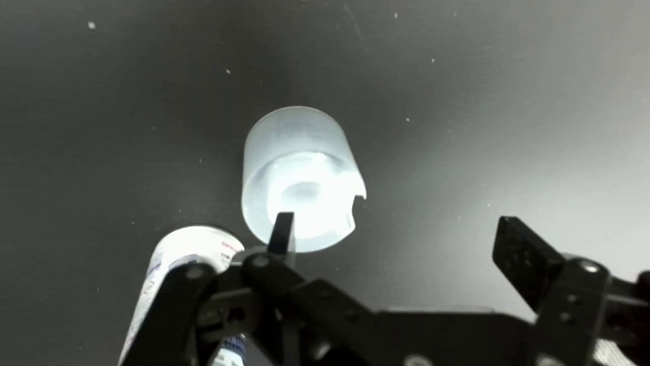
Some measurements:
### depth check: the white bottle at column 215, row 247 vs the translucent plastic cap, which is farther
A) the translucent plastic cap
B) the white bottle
B

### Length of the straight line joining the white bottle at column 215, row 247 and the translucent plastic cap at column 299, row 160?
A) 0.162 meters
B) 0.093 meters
B

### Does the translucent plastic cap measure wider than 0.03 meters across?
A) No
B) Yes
B

